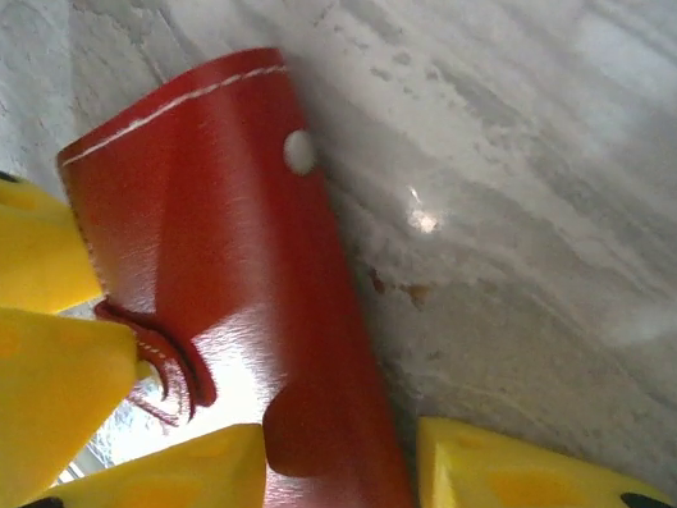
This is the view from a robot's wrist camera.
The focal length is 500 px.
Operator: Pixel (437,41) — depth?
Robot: about 6.7 cm
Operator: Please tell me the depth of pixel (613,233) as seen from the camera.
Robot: about 6.2 cm
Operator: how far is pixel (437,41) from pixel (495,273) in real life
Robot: about 3.3 cm
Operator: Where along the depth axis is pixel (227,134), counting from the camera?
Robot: about 7.4 cm
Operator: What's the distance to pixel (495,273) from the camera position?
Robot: about 7.3 cm
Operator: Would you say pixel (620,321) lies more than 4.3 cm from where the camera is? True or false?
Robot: true
